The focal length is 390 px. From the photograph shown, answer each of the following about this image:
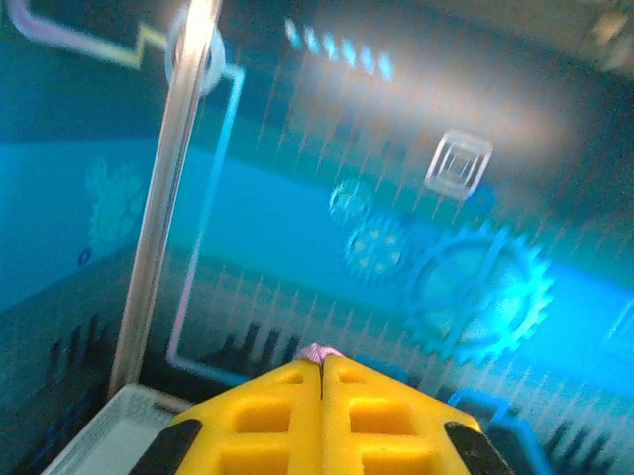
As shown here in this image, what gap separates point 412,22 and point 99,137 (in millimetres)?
494

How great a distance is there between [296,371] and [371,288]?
671 mm

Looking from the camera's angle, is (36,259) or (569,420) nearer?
(36,259)

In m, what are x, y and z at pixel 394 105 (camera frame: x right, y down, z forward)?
(0.131, -0.221, 0.646)

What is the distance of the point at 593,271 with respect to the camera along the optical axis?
0.699m

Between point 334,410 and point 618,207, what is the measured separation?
79.9 centimetres

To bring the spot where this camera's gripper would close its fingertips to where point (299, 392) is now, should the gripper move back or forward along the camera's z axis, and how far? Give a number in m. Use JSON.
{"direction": "back", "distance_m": 0.021}

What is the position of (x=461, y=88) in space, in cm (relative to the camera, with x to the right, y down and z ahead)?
(23.8, -24.5, 63.1)

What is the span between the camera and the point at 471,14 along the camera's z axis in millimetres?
599

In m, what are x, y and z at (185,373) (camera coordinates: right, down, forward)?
(-0.279, 0.291, 0.818)

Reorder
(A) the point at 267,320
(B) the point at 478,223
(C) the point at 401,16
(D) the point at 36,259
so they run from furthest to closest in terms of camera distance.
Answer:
(A) the point at 267,320
(B) the point at 478,223
(C) the point at 401,16
(D) the point at 36,259

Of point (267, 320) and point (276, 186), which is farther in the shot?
point (267, 320)

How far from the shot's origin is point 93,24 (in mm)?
405

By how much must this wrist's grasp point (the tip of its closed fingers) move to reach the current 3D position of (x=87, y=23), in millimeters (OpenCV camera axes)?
(-240, -257, 304)

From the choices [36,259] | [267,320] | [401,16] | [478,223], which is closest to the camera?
[36,259]

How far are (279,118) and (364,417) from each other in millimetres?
643

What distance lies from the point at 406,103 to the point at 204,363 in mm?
646

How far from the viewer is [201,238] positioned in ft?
2.405

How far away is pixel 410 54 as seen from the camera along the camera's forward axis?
62.2 centimetres

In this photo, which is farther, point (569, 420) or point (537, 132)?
point (569, 420)

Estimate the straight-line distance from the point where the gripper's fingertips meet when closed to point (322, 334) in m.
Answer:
0.700

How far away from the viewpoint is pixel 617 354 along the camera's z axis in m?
0.739

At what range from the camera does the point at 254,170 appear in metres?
0.692

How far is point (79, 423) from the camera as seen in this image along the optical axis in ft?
2.336

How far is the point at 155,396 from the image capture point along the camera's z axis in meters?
0.793

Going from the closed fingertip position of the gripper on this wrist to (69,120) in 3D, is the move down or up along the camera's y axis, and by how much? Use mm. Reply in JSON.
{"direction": "up", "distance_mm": 162}

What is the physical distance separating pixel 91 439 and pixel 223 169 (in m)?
0.547
